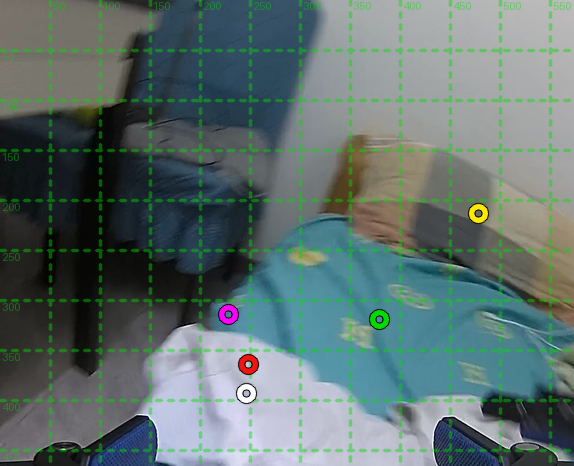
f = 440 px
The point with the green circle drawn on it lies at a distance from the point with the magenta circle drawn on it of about twenty-two centimetres.
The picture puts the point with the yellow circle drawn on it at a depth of ninety-six centimetres.
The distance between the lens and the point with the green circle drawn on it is sixty-two centimetres.
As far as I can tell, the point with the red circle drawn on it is forty-two centimetres from the camera.
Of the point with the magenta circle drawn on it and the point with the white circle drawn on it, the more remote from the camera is the point with the magenta circle drawn on it.
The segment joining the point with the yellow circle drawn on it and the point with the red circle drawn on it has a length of seventy-six centimetres.
